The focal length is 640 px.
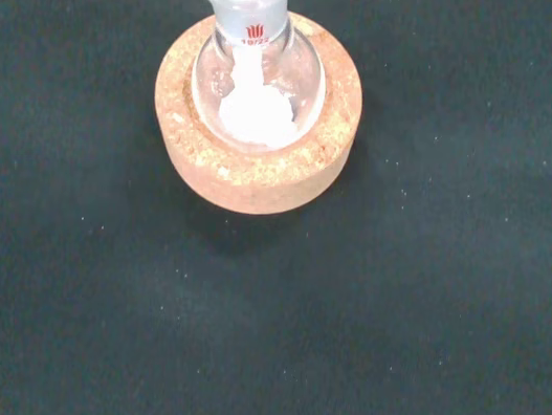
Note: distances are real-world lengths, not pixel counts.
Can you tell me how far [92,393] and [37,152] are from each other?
10.0 centimetres

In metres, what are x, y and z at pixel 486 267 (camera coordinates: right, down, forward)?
(0.084, 0.024, 0.254)

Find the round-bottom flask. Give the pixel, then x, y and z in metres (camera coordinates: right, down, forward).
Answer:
(259, 85), at (-0.006, -0.043, 0.224)

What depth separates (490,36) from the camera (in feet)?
0.966

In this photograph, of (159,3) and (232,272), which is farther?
(159,3)

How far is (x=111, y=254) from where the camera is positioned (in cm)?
24.9

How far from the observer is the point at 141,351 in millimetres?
236

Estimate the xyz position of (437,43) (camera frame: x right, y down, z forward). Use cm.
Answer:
(7.3, -7.5, 29.2)

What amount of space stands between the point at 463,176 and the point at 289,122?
83 mm

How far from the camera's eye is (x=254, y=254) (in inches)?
9.91

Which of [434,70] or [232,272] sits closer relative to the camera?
[232,272]

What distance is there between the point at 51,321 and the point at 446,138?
6.90 inches

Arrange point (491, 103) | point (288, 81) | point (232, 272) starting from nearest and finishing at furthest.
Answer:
point (288, 81)
point (232, 272)
point (491, 103)

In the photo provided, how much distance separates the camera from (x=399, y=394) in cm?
23.4

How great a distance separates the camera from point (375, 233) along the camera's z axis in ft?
0.844

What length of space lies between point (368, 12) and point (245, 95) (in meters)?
0.101

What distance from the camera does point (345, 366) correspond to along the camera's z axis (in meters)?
0.237

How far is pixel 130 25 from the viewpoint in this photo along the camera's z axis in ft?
0.946
